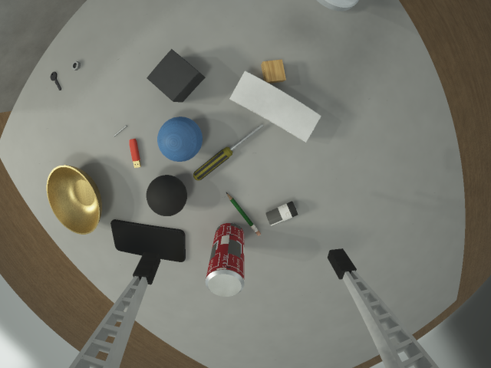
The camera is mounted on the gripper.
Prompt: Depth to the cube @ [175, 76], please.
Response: 26.0 centimetres.

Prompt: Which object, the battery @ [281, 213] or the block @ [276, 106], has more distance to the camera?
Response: The battery.

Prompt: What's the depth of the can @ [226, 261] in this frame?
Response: 28.5 centimetres.

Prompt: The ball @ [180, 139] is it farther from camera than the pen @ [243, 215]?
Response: No.

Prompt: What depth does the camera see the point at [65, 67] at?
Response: 28.3 centimetres.

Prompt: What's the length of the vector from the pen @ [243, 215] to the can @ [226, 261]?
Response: 11.0 centimetres.

